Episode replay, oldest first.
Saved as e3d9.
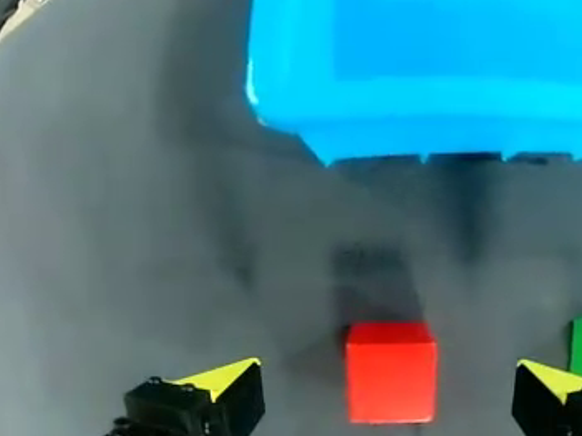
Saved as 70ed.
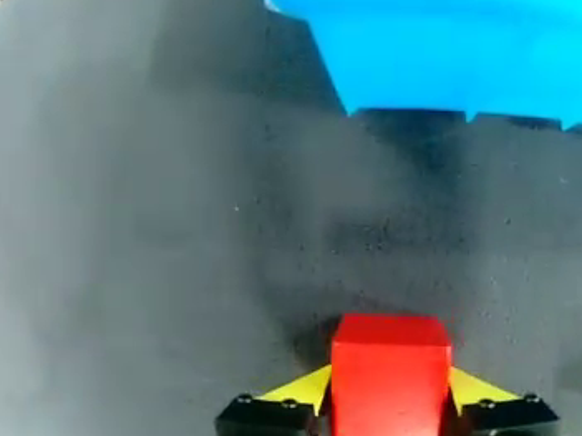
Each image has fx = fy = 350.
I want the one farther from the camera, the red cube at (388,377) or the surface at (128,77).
surface at (128,77)

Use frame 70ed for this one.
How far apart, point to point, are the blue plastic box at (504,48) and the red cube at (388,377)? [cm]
7.8

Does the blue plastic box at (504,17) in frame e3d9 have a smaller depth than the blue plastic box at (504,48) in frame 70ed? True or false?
False.

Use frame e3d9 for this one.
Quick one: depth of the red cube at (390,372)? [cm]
9.9

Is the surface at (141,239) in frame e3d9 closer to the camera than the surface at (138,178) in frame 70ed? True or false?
False.

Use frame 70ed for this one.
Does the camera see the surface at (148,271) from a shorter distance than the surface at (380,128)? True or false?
False.

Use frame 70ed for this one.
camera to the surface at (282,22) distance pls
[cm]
11.5

